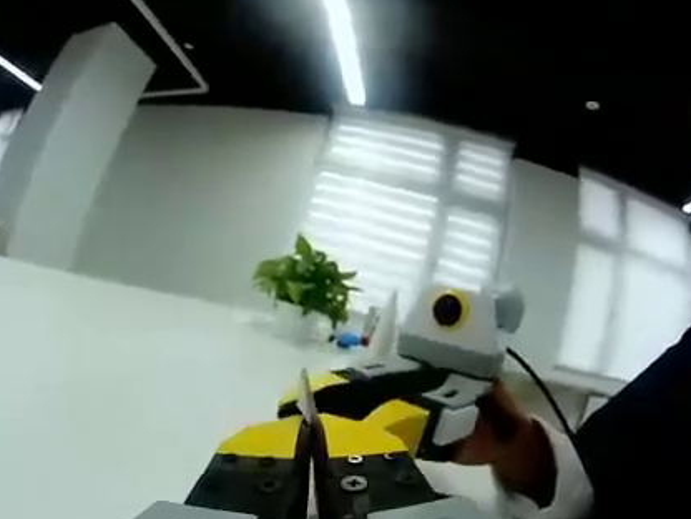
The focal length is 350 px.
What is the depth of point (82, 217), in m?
2.39
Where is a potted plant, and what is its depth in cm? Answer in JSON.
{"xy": [309, 288], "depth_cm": 112.7}
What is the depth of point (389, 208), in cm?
264.7
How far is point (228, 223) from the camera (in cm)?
285.4
